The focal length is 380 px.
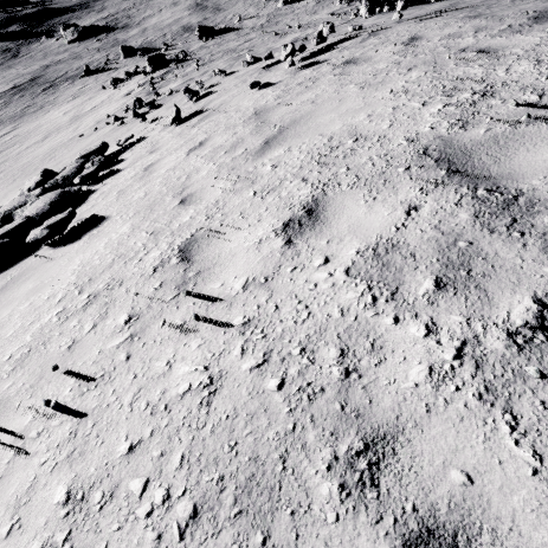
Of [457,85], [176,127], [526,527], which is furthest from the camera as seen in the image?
[176,127]

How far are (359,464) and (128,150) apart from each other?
10.0 meters

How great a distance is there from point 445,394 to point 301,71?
8.39 m

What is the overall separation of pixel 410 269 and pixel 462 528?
130 centimetres

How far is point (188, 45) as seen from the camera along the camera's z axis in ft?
140

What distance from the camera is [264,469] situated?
1.45 metres

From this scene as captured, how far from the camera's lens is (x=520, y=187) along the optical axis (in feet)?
7.99

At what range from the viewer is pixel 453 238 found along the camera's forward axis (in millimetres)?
2240

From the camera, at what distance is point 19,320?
3610 mm

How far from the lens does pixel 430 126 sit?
3586mm

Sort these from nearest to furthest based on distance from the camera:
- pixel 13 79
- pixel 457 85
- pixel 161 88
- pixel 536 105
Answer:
pixel 536 105
pixel 457 85
pixel 161 88
pixel 13 79

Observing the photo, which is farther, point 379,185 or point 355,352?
point 379,185

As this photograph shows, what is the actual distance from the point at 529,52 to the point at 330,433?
16.3ft

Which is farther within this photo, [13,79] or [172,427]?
[13,79]

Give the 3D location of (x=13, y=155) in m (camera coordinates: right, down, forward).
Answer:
(-16.01, -7.18, 22.96)

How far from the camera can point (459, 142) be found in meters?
3.15

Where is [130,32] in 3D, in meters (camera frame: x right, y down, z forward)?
(-22.71, -37.61, 61.67)

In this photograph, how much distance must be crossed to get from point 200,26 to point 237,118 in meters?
43.5

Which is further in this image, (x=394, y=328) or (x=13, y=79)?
(x=13, y=79)

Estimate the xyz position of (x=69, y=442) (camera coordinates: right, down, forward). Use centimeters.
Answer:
(-111, 91, 191)

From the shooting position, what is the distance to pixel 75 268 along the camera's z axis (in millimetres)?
4194

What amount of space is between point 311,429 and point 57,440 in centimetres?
144

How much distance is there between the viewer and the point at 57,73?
165ft
